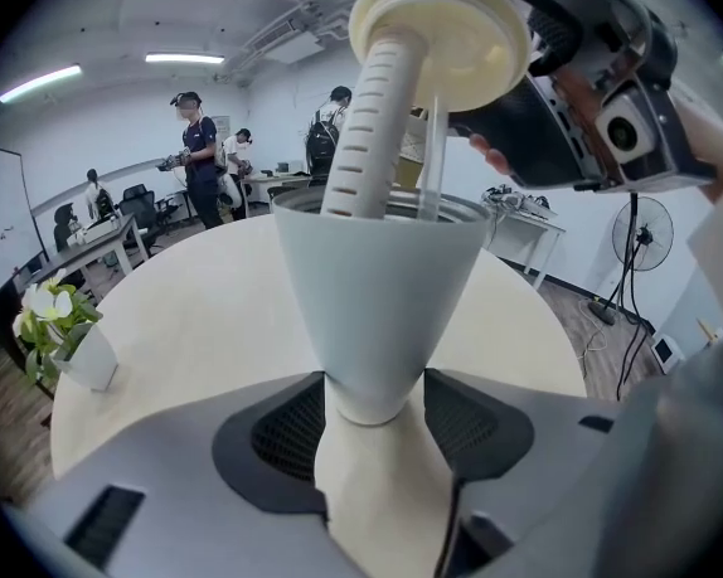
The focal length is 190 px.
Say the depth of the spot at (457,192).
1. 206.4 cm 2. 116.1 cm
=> 1
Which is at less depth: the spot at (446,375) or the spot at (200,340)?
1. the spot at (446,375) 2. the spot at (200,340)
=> 1
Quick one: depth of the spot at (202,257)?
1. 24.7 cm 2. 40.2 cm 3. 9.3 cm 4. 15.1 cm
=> 2
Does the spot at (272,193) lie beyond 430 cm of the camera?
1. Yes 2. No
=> 2
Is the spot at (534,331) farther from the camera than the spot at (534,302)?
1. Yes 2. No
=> 2
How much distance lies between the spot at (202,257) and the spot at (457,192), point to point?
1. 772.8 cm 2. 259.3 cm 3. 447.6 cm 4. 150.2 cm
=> 2
